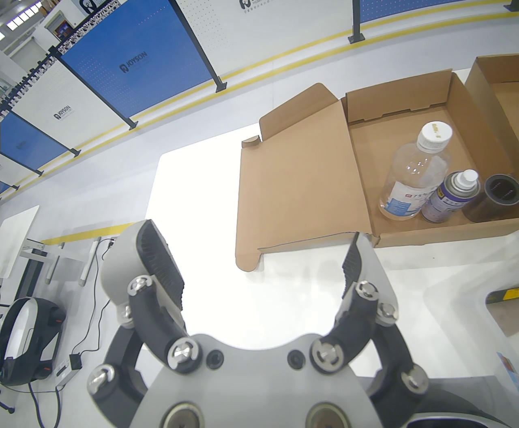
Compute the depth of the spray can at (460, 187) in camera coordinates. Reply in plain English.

Looking through the camera, the spray can at (460, 187) is about 234 mm away.

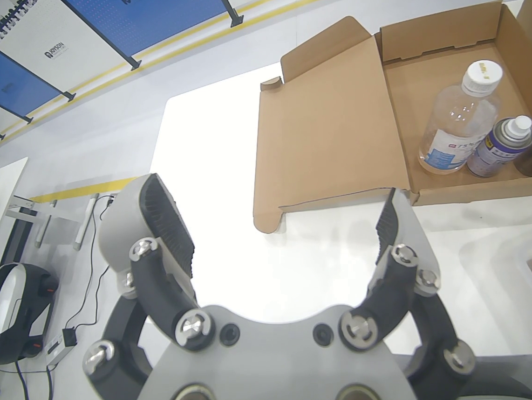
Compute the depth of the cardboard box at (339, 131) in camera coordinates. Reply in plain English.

Looking through the camera, the cardboard box at (339, 131) is about 383 mm away.

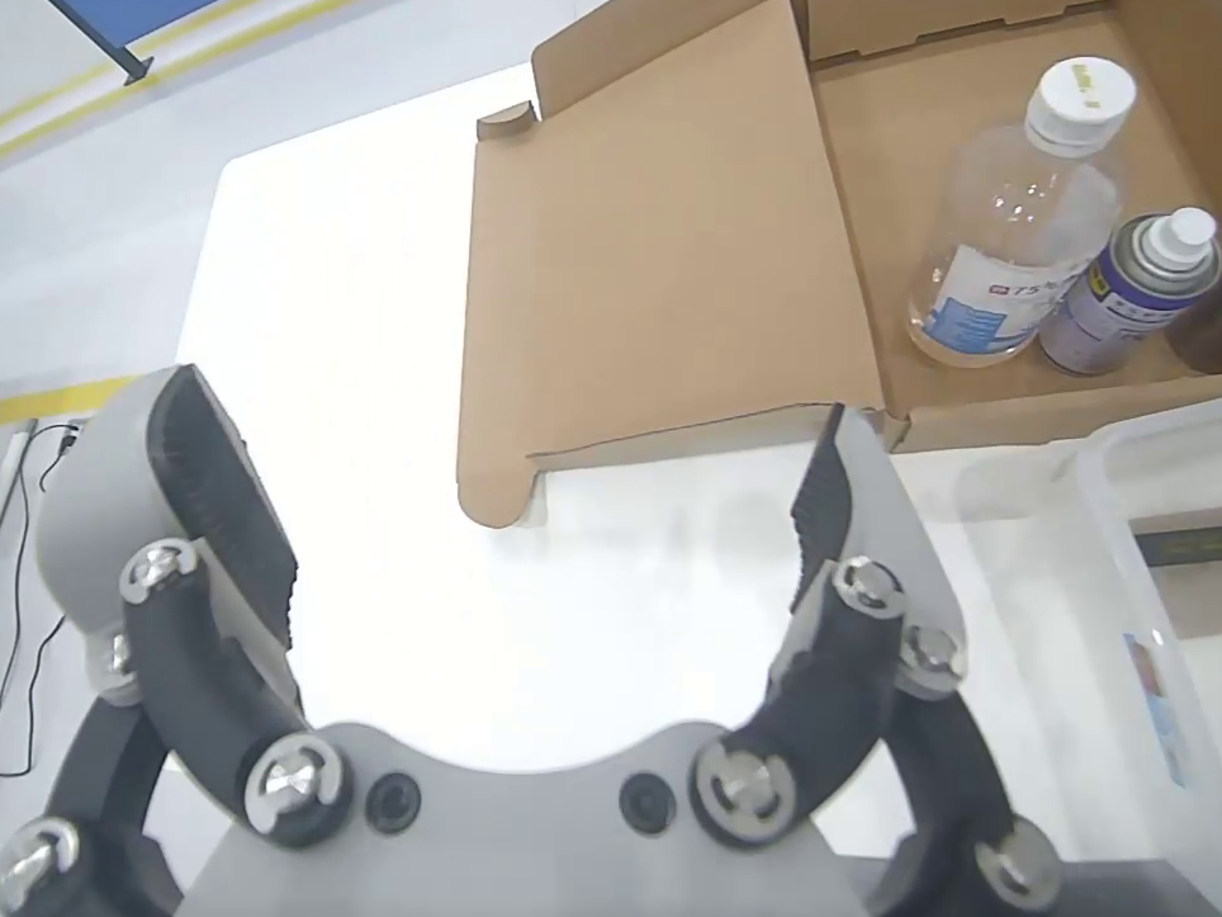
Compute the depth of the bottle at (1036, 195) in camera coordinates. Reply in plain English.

Looking through the camera, the bottle at (1036, 195) is about 224 mm away.

